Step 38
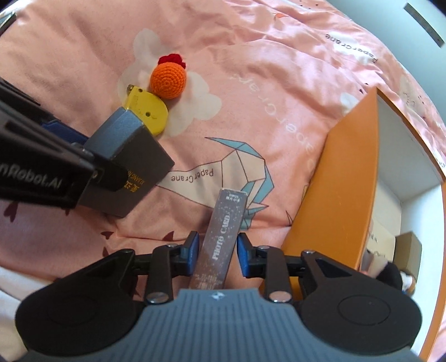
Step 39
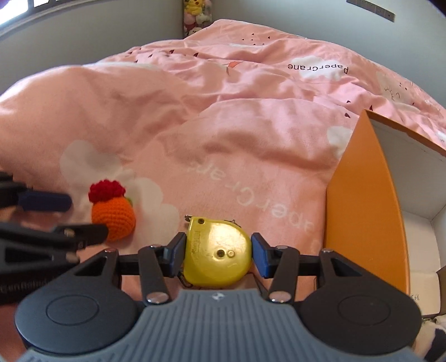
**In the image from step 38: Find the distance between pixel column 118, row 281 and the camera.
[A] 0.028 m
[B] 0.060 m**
B

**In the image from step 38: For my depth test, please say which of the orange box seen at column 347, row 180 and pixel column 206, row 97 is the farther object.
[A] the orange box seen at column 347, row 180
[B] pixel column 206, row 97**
B

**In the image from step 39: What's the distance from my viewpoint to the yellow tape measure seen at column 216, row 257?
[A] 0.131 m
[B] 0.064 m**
A

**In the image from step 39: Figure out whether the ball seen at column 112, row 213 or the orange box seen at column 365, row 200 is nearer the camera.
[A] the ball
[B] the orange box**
B

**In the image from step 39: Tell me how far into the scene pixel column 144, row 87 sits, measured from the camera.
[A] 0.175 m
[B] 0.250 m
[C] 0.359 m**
B

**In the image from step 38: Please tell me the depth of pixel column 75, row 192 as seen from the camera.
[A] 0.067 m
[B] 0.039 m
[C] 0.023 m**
A

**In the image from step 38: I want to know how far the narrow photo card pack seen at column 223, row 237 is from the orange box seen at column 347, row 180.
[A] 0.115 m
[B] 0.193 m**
A

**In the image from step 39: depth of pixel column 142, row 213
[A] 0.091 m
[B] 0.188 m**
B

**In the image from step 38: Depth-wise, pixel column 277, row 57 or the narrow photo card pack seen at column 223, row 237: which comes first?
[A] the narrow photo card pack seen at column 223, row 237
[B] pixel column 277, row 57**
A

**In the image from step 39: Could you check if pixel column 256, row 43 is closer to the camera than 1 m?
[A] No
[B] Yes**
B

